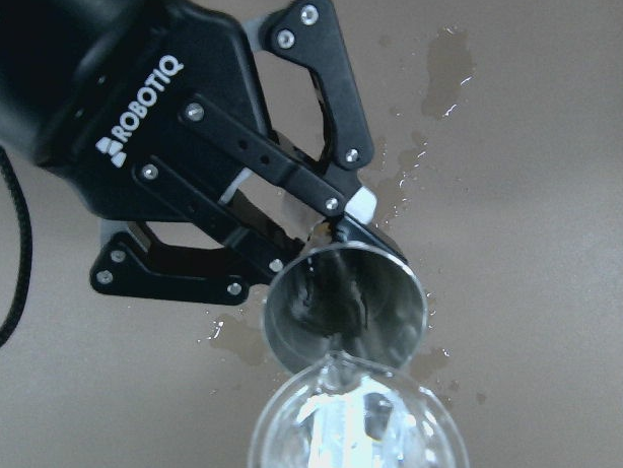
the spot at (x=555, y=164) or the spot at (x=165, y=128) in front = the spot at (x=165, y=128)
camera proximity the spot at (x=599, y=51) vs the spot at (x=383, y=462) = the spot at (x=383, y=462)
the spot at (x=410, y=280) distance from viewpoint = 13.2 centimeters
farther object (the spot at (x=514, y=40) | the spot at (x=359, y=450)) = the spot at (x=514, y=40)
